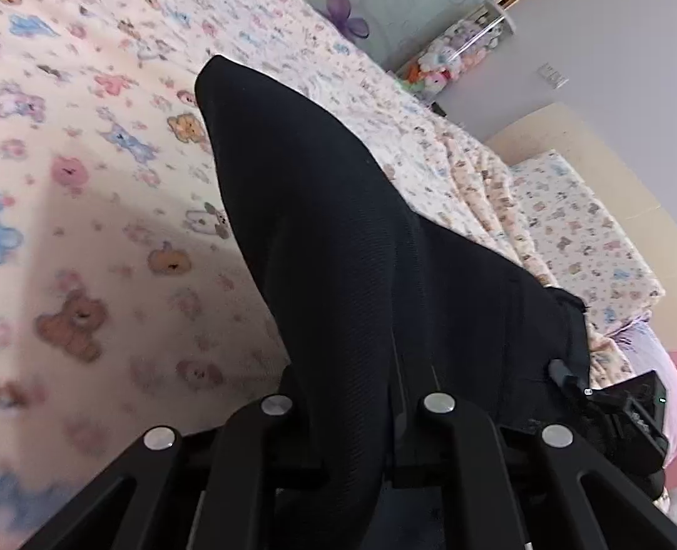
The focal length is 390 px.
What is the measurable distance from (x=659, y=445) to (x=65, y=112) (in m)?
0.476

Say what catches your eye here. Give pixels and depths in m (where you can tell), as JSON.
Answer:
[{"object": "black pants", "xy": [336, 228], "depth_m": 0.091}, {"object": "cream bedspread", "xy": [15, 107]}]

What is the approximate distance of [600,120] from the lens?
1194mm

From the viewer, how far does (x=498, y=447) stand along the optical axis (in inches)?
2.69

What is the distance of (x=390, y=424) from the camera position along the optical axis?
0.083 meters

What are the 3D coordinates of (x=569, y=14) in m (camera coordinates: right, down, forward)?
(1.196, -1.328, 1.374)

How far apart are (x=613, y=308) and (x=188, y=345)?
105.8cm

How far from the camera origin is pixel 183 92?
0.930 feet

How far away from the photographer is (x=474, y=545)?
1.82 inches

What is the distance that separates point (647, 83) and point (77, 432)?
185.7 centimetres

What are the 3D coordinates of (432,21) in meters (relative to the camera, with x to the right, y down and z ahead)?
(0.511, -1.403, 1.753)

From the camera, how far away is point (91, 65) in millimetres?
210

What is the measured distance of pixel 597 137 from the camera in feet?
3.791

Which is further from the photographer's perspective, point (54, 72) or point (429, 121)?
point (429, 121)

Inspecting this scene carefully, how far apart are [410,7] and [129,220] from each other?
209.1 centimetres

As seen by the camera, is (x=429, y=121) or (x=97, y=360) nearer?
(x=97, y=360)

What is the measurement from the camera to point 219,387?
183mm

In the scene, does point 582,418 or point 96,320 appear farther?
point 582,418
